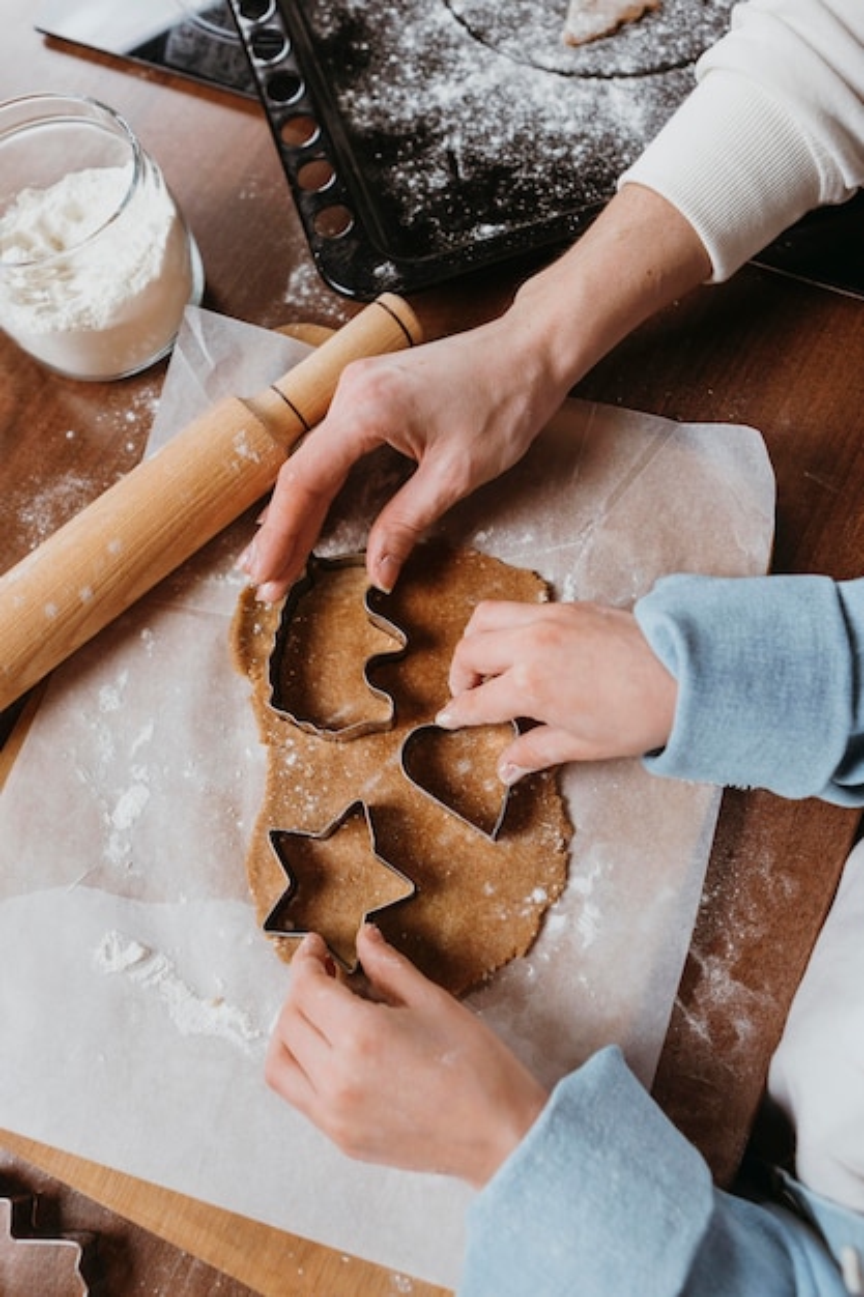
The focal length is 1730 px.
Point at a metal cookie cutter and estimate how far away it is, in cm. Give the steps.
Pixel: (371, 664)
Edges: (330, 560), (334, 738)
Apparent size = sqrt((334 - 330)**2 + (738 - 560)**2) = 178 px
True size ~ 8.5 cm
Depth = focal length * true size / apparent size = 1730 * 8.5 / 178 = 82.6 cm
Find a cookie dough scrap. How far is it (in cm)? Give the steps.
Pixel: (369, 769)
Edges: (340, 566), (473, 985)
Apparent size = sqrt((473 - 340)**2 + (985 - 566)**2) = 440 px
True size ~ 20.4 cm
Depth = focal length * true size / apparent size = 1730 * 20.4 / 440 = 80.2 cm
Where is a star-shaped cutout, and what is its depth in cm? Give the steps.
Pixel: (334, 881)
Edges: (315, 931), (365, 804)
Apparent size = sqrt((365 - 315)**2 + (931 - 804)**2) = 136 px
True size ~ 6.3 cm
Depth = focal length * true size / apparent size = 1730 * 6.3 / 136 = 80.1 cm
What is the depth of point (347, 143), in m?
0.91
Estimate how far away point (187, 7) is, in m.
0.95
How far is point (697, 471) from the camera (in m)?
0.84
